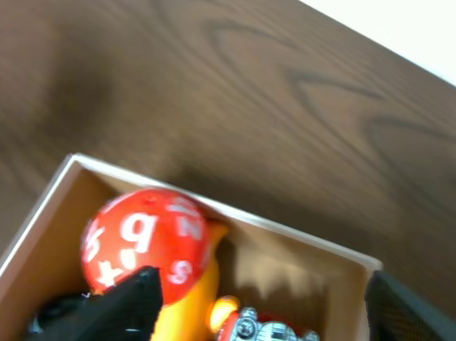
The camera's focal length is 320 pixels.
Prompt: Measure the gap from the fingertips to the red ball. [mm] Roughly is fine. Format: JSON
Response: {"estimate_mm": 78}

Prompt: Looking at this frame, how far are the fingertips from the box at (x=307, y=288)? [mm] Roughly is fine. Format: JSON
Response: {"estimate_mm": 182}

